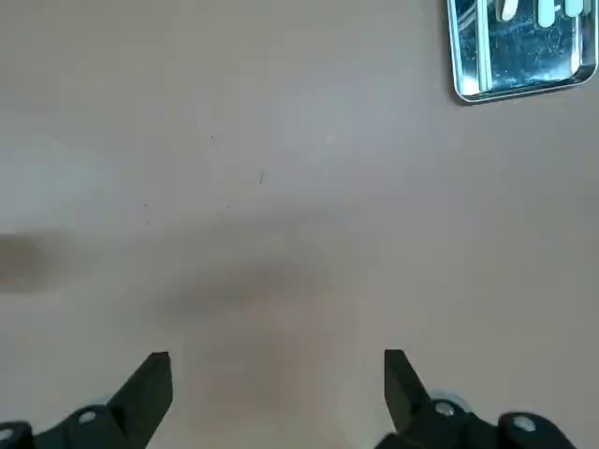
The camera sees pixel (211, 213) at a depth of 23in.
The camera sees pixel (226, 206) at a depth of 23in.
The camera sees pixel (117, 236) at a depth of 23in.
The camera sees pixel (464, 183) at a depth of 22in.
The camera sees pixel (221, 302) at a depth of 24in.
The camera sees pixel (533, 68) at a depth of 21in.
